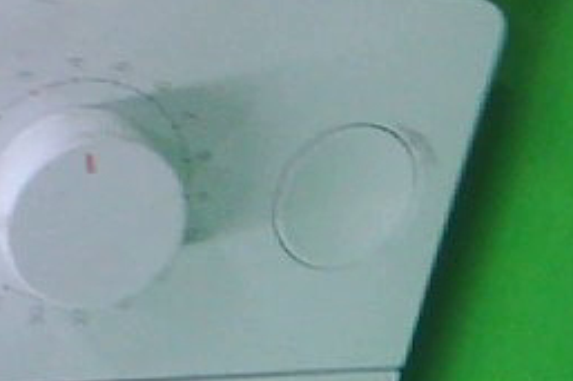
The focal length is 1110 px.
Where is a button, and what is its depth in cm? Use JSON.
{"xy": [351, 197], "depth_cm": 24.2}
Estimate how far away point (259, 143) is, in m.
0.23
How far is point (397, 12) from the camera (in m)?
0.23
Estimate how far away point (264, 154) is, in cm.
23.1
